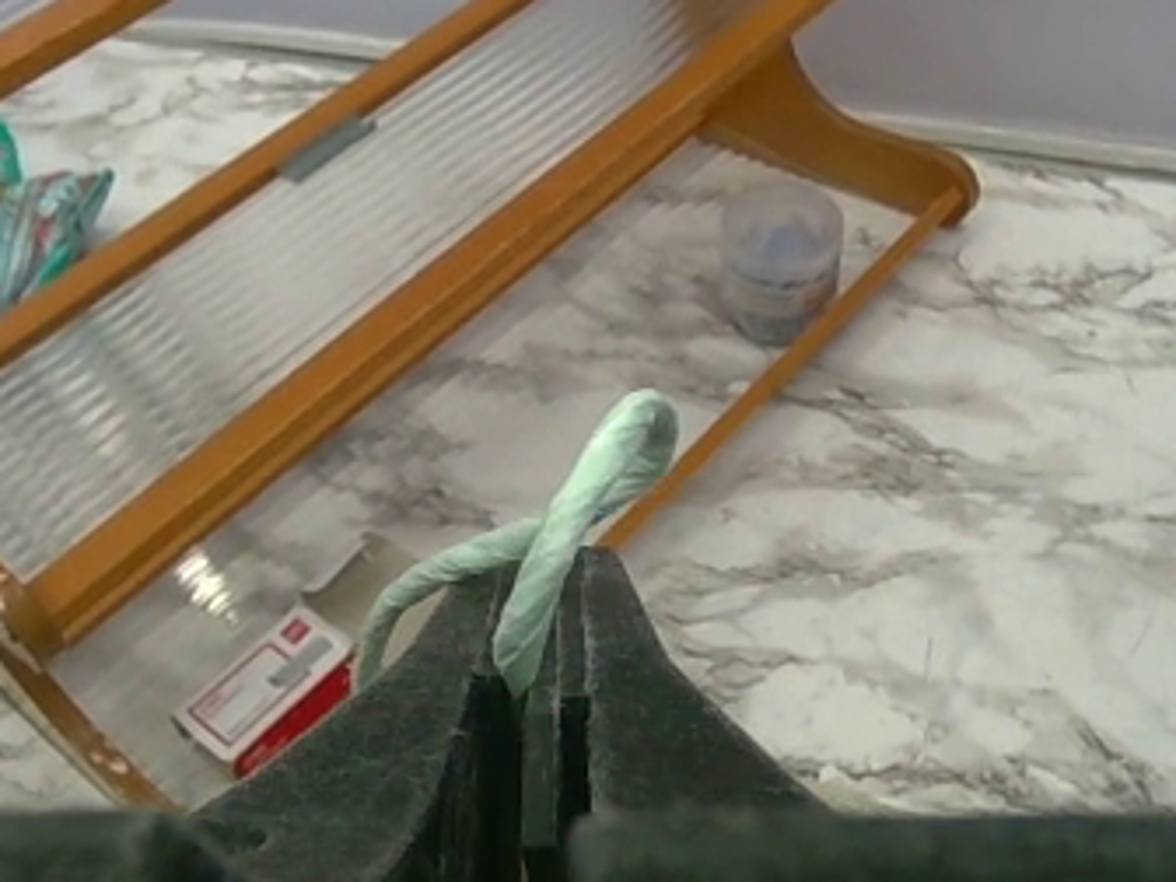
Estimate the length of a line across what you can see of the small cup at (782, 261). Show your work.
Actual span ~ 5.5 cm
Endpoints: (724, 256), (839, 267)
Apparent span = sqrt((839 - 724)**2 + (267 - 256)**2) = 116 px
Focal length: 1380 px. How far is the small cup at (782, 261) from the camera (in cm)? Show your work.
Depth = focal length * actual span / apparent span = 1380 * 5.5 / 116 = 65.4 cm
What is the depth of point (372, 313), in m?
0.489
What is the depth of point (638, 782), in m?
0.082
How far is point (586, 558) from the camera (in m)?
0.136
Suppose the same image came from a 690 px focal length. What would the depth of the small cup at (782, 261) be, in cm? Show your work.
Depth = focal length * actual span / apparent span = 690 * 5.5 / 116 = 32.7 cm
